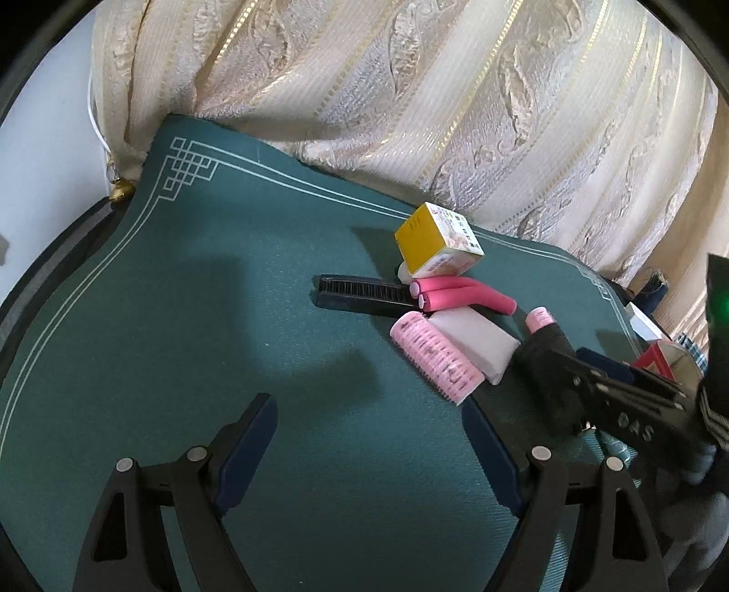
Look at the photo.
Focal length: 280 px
<question>From where the camera sits, does point (567, 470) lie nearer than point (362, 505)? True or false?</question>
<answer>True.</answer>
<question>Does the camera see point (454, 371) from a shorter distance than point (399, 557)? True or false?</question>
<answer>False.</answer>
<question>Depth estimate for point (326, 419), please. Roughly is fine.</question>
<answer>It's 15 centimetres away.</answer>
<question>Let me know the depth of point (331, 192). Roughly is fine.</question>
<answer>Point (331, 192) sits about 34 centimetres away.</answer>
<question>How far back from the lens is point (356, 313)? Roughly is fine.</question>
<answer>Point (356, 313) sits about 22 centimetres away.</answer>
<question>Could you tell me how far apart point (362, 505) and point (331, 192) really are? Roughly is fine.</question>
<answer>Somewhere around 35 centimetres.</answer>
